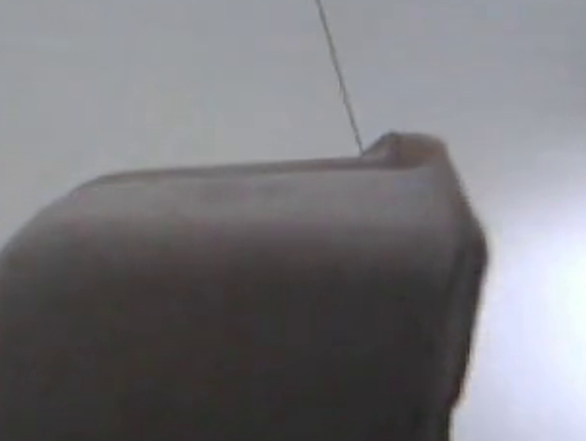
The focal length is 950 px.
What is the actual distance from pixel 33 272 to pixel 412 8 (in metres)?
0.499

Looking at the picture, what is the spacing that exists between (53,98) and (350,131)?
171 millimetres

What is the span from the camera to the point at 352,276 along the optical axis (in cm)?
9.3

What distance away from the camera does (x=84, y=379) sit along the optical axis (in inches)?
3.73

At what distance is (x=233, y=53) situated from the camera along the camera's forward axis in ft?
1.615

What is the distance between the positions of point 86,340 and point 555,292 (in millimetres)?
486

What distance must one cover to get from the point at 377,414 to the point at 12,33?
365mm

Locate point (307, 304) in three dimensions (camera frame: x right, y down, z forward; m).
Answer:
(0.001, 0.008, 0.093)

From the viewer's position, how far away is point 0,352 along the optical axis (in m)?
0.095

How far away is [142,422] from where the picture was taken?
0.095m

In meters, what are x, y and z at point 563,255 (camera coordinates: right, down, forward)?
(0.152, 0.020, 0.564)

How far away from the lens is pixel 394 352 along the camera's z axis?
9.2 centimetres

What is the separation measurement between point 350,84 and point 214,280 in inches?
17.37

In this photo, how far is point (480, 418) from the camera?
497mm

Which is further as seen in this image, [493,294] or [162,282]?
[493,294]

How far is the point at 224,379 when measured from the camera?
0.094 metres

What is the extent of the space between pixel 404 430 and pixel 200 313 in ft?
0.074

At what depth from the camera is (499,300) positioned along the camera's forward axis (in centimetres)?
53.2

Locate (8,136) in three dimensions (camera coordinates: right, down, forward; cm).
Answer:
(-12.2, -3.6, 40.3)
